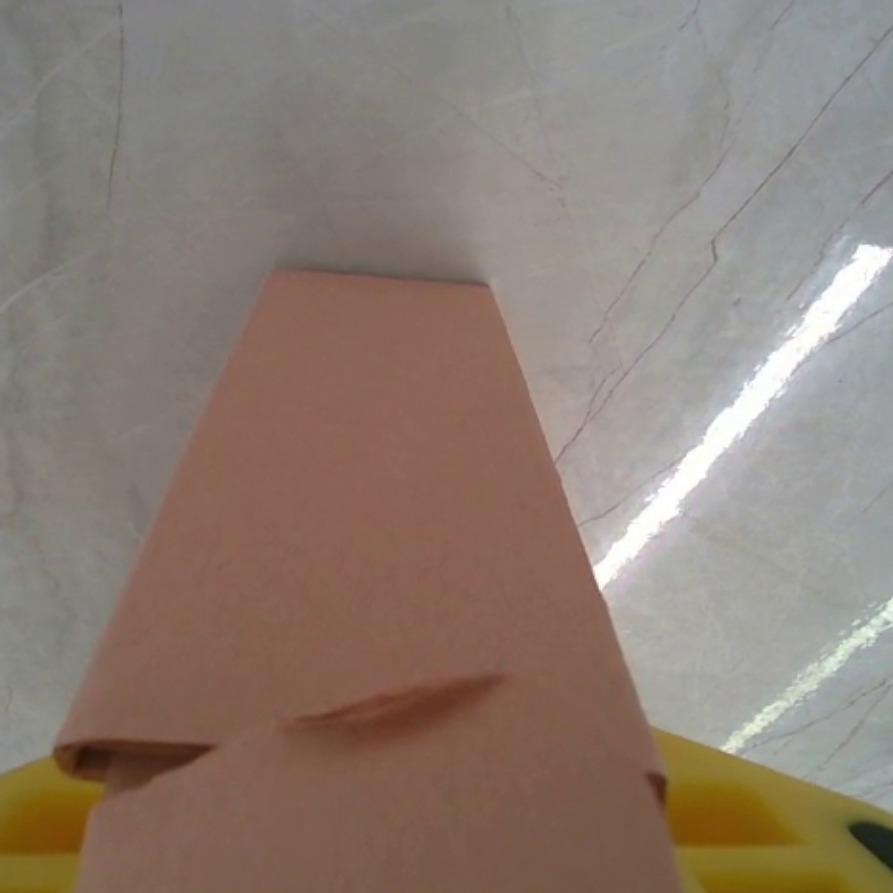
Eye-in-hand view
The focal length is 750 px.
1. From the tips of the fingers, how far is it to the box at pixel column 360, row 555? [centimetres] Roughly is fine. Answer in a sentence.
The Euclidean distance from the gripper fingertips to the box is 3 centimetres.
